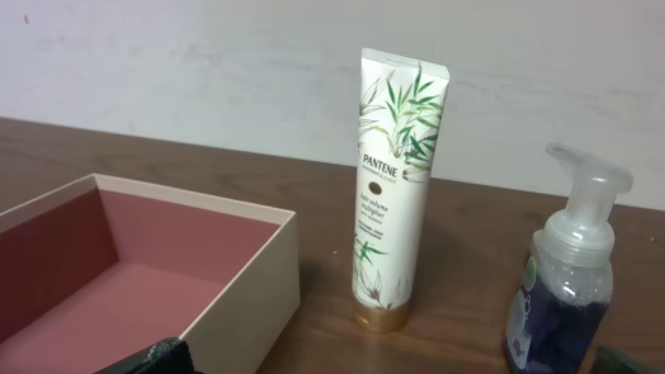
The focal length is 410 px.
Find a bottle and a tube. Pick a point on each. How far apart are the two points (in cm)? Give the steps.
Bottle: pixel (561, 299), depth ≈ 25.0 cm
Tube: pixel (404, 83), depth ≈ 24.9 cm
Offset across the image ≈ 16.3 cm
Depth offset = 25.0 − 24.9 = 0.1 cm
Total distance = √(offset across the image² + depth offset²) = √(16.3² + 0.1²) = 16.3 cm
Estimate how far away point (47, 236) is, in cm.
31.3
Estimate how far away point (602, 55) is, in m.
0.50
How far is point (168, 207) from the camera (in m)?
0.34
